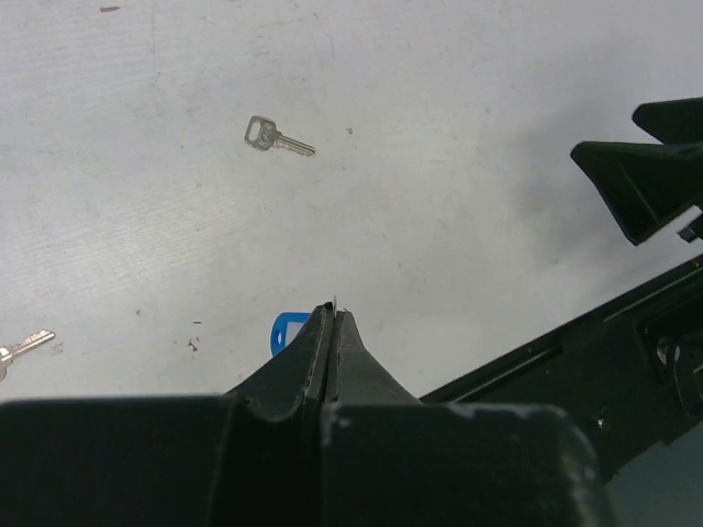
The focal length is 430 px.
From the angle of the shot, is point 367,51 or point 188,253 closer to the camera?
point 188,253

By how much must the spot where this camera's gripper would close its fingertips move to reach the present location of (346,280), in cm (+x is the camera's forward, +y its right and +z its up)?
(18.7, 0.3, 0.8)

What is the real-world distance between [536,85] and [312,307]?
0.956ft

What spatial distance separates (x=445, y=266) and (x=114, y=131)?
10.48 inches

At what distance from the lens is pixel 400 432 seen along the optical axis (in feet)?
0.106

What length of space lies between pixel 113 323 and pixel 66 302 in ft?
0.103

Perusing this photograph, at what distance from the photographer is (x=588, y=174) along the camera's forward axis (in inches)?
11.82

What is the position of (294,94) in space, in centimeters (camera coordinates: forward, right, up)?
(32.8, -4.1, 13.2)

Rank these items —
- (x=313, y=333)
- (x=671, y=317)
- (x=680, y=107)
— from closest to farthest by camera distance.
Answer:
(x=313, y=333) < (x=680, y=107) < (x=671, y=317)

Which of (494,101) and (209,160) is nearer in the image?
(209,160)

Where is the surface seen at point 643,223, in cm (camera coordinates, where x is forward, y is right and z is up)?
(27.7, 19.1, 2.9)

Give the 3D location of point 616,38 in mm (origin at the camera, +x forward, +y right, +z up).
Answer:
(427, 268, 230)

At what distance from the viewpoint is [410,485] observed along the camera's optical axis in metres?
0.030

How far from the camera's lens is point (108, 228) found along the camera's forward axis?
0.287 meters

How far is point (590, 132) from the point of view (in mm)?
413

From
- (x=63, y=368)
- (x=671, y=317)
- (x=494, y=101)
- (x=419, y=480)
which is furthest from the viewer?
(x=671, y=317)

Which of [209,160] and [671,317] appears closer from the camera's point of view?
[209,160]

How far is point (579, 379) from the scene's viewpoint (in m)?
0.400

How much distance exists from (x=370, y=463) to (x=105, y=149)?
320 millimetres

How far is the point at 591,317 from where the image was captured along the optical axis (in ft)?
1.345

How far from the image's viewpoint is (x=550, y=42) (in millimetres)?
402

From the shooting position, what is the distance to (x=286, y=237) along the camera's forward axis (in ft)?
1.059

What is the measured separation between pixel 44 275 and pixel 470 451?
319 mm

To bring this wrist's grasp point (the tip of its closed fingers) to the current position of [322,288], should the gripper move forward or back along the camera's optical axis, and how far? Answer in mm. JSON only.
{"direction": "forward", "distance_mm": 181}

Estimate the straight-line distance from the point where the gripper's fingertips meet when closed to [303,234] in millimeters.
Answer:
185

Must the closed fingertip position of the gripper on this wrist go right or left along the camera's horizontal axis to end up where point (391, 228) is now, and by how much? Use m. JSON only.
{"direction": "right", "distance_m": 0.039}

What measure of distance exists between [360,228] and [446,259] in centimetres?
7.9
